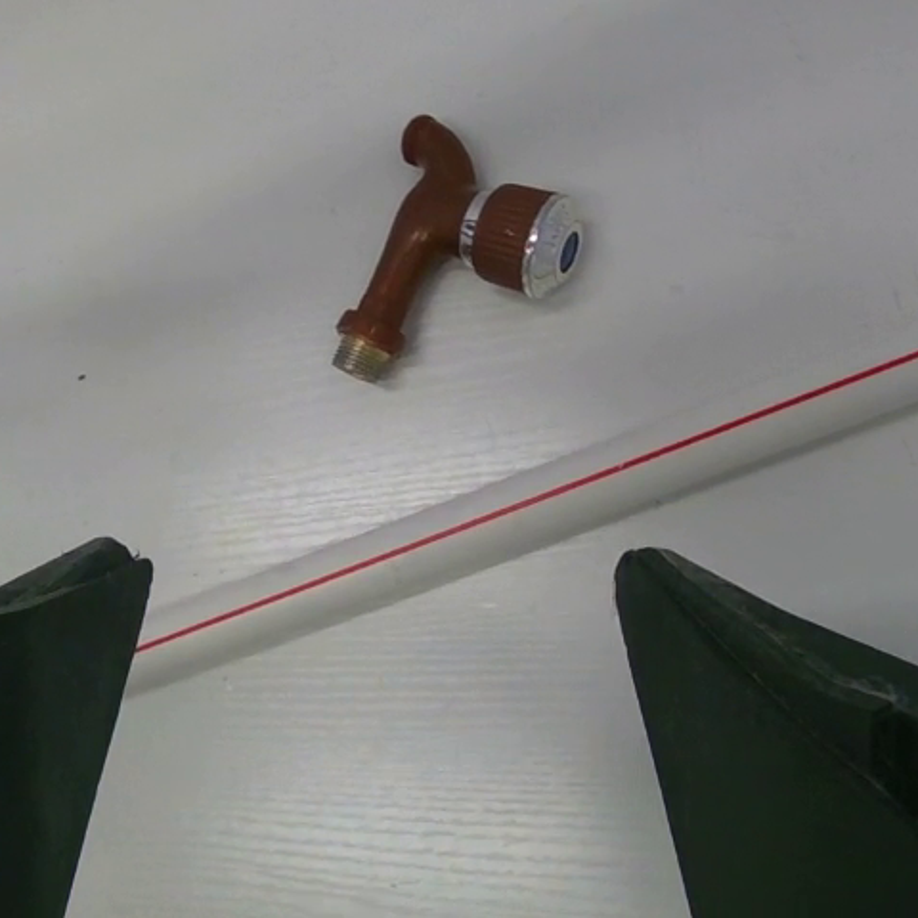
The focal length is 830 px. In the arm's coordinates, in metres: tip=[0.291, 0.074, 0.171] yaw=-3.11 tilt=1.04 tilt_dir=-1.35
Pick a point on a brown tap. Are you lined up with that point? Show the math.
Brown tap: at (509, 228)
Going straight down, the gripper lands at: (517, 563)
Error right in the image ≈ 0.004 m
Error up in the image ≈ 0.118 m
Image right, in the arm's axes = (cos(yaw), sin(yaw)) = (cos(-3.11), sin(-3.11)) = (-1.000, -0.032)
Image up, in the arm's axes = (-sin(yaw), cos(yaw)) = (0.032, -1.000)
Move = error right · image right + error up · image up = 0.004 · (-1.000, -0.032) + 0.118 · (0.032, -1.000) = (0.000, -0.118) m
Target = tip + move = (0.291, 0.074) + (0.000, -0.118) = (0.291, -0.044) m
Distance to move = √(0.000² + (-0.118)²) = 0.118 m
Lined up (within 0.02 m)? 0.118 ≥ 0.02, so no
